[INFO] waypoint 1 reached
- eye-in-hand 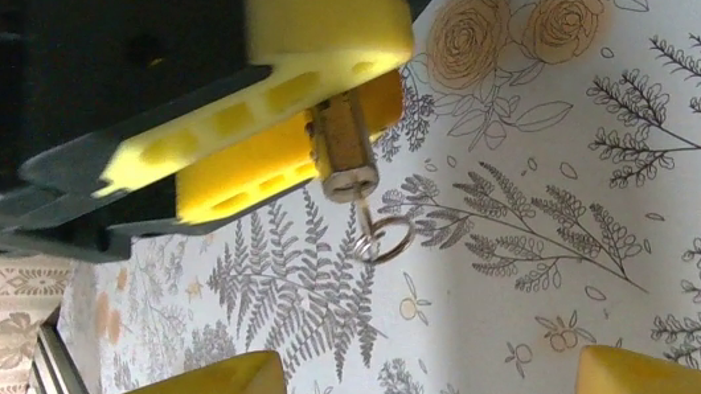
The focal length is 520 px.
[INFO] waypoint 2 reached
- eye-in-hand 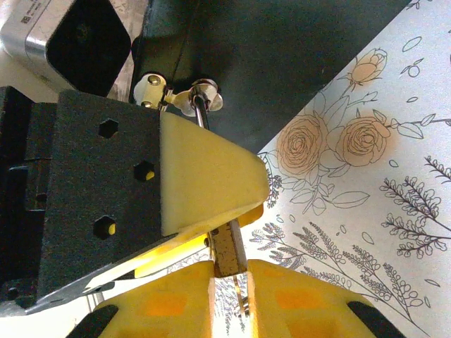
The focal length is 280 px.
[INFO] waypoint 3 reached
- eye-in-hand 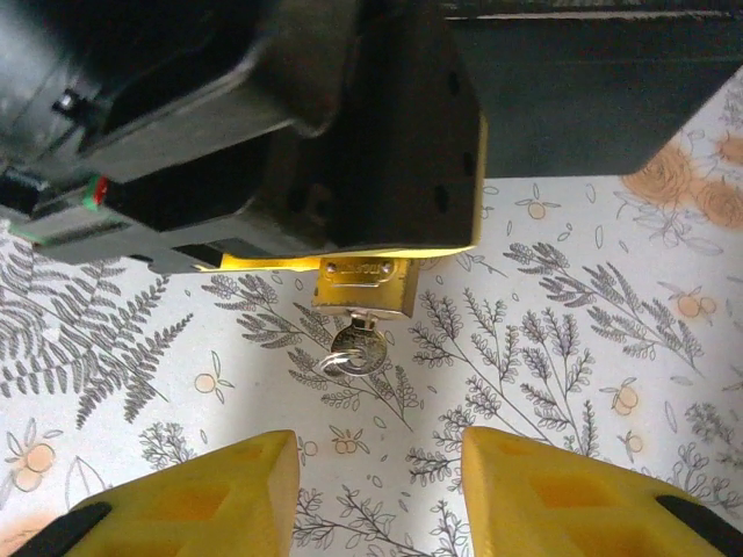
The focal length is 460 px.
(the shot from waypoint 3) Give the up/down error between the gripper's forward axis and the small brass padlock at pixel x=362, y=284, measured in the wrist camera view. Up 1.9 centimetres.
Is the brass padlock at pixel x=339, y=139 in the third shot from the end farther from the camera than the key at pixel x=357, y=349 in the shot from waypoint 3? No.
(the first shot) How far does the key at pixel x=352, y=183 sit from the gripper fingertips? 4.0 centimetres.
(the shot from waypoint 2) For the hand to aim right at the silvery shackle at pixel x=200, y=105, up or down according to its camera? Up.
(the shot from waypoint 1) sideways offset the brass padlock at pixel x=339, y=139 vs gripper Left 1.8 centimetres.
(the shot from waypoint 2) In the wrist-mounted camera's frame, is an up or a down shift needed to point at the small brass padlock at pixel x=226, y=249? Up.
